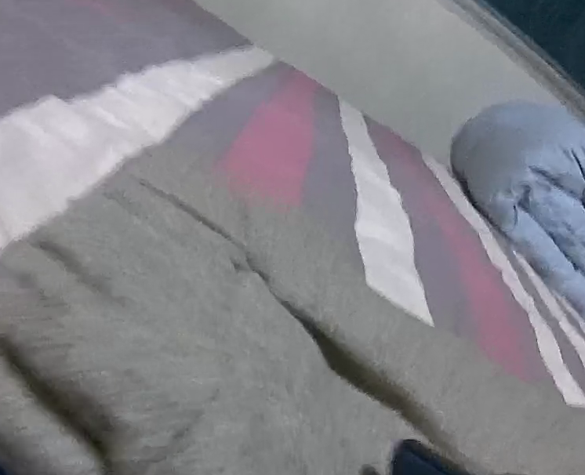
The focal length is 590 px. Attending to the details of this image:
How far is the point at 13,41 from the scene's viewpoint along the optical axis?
0.33 metres

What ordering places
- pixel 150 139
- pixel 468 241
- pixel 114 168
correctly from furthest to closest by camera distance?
pixel 468 241, pixel 150 139, pixel 114 168

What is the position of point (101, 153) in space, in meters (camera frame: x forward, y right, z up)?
(0.269, -0.092, 0.042)

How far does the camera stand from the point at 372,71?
1.74 meters

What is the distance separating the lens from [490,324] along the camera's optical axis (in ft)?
1.39

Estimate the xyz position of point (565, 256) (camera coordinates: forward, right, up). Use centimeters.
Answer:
(88.0, 45.4, -2.2)

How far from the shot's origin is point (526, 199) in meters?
0.87

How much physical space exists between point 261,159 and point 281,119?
172 mm

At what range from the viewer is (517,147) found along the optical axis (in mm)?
916

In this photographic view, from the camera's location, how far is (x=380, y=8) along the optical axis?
5.497ft

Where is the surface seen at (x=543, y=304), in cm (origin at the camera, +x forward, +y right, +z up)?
(65.7, 31.0, -7.4)

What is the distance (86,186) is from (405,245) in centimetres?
28.3

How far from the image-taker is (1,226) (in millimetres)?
172

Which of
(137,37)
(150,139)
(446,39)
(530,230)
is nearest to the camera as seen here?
(150,139)

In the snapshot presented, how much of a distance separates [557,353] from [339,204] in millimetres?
267

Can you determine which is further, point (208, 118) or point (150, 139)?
point (208, 118)

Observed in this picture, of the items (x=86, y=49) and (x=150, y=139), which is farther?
(x=86, y=49)

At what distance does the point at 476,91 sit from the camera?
1.75 meters

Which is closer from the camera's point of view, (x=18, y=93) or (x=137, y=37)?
(x=18, y=93)

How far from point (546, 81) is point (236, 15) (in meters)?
1.03

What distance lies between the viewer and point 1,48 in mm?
307

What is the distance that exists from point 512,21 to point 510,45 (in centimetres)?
8.4

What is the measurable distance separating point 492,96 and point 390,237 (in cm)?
148.7
